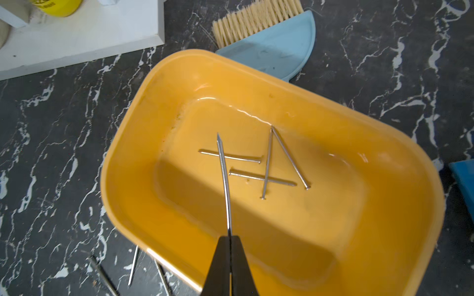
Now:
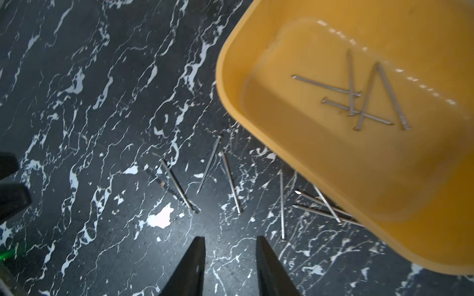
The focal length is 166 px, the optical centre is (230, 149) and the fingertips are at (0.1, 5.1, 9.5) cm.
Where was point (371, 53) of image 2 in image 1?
[264, 120]
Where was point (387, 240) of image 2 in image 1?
out of view
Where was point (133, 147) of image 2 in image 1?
[62, 247]
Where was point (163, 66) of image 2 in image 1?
[82, 158]
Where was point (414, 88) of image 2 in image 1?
[305, 147]
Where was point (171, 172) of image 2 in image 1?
[100, 269]
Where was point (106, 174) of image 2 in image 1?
[36, 282]
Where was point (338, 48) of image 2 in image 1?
[235, 118]
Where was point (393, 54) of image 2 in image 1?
[280, 121]
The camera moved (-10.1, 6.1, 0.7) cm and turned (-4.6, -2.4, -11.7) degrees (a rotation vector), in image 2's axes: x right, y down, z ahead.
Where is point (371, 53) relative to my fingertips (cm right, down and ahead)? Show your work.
Same point in image 1: (264, 120)
Lens distortion: small
With the camera's turn undone = (264, 120) rotated by (4.6, 2.4, 11.7) degrees = (279, 114)
Parallax in x = 279 - 371 = -92 px
Pixels from centre = 279 - 230 = 49 px
Depth = (focal length * move right - pixels from centre * move ahead) / parallax = (166 * (-10.1) - 49 * 0.7) / (-92) = (-1676.6 - 34.3) / (-92) = -1710.9 / (-92) = 18.6 cm
Right of the camera ~ 15.9 cm
Down from the camera ~ -10.1 cm
Offset = (right, down, depth) - fingertips = (15.9, -10.1, 18.6) - (0.1, 5.1, 9.5) = (15.8, -15.2, 9.1) cm
Is that point where the fingertips would close? no
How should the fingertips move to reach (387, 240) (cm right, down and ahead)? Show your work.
Same point in image 1: out of view, so can't triangulate
Depth by eye ~ 11.6 cm
Right of the camera ~ 11.0 cm
Down from the camera ~ 5.9 cm
Offset = (right, down, depth) - fingertips = (11.0, 5.9, 11.6) - (0.1, 5.1, 9.5) = (10.9, 0.8, 2.1) cm
Is that point where the fingertips would close? no
